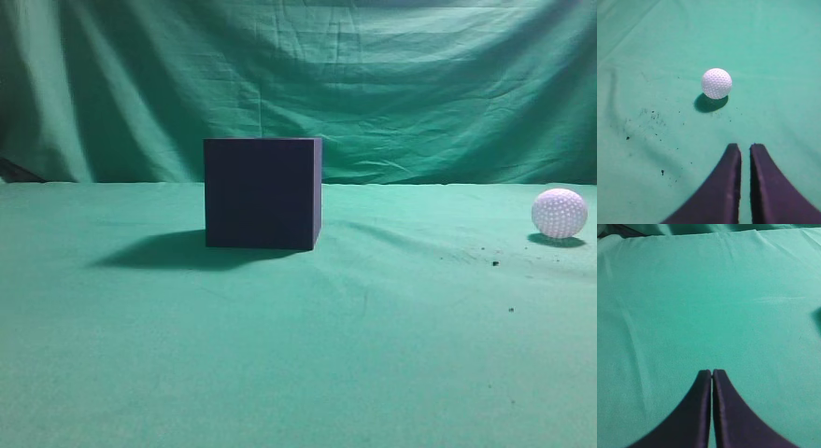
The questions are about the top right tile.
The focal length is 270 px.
Operator: check: width of the ball seen at x=717, y=83 < 0.092 m?
Robot: Yes.
